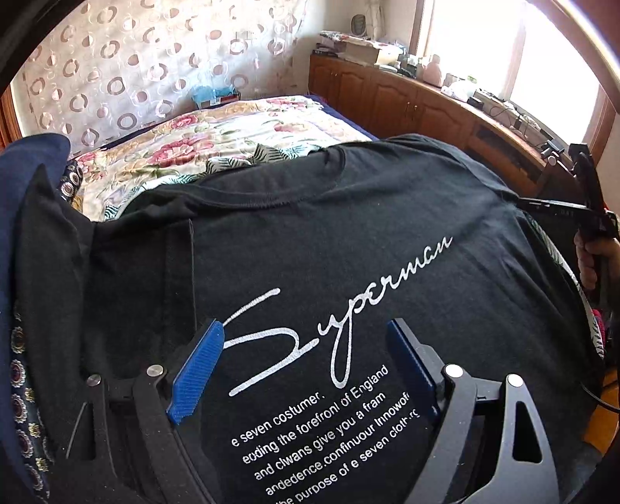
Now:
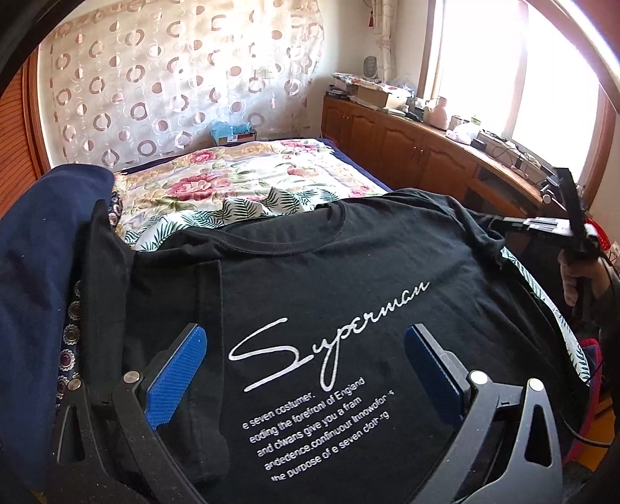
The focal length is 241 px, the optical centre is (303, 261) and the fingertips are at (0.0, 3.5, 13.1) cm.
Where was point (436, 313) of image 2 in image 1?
[464, 275]
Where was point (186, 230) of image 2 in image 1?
[154, 189]
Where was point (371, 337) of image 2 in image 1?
[392, 309]
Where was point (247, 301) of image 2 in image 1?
[227, 268]
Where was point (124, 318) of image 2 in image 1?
[79, 307]
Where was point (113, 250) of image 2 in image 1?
[59, 224]
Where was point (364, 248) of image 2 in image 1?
[371, 195]
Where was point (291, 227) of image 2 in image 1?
[281, 173]
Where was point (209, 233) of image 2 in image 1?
[180, 189]
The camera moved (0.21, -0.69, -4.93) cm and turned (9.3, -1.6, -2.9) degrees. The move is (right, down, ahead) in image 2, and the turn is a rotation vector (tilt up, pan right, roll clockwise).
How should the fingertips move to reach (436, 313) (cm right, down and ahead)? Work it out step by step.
In image 1: (464, 275)
Lens distortion: too large to triangulate
Depth ≈ 19.4 cm
Right of the camera ≈ 12.3 cm
Down from the camera ≈ 4.8 cm
Offset = (right, down, depth) − fingertips = (12.3, 4.8, 19.4) − (0.0, 3.5, 13.1) = (12.3, 1.3, 6.3) cm
Between the fingers? no
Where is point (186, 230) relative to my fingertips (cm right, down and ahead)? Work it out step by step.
In image 1: (154, 189)
Lens distortion: too large to triangulate
Depth ≈ 22.6 cm
Right of the camera ≈ -12.1 cm
Down from the camera ≈ -3.2 cm
Offset = (right, down, depth) − fingertips = (-12.1, -3.2, 22.6) − (0.0, 3.5, 13.1) = (-12.1, -6.7, 9.5) cm
Between the fingers? no
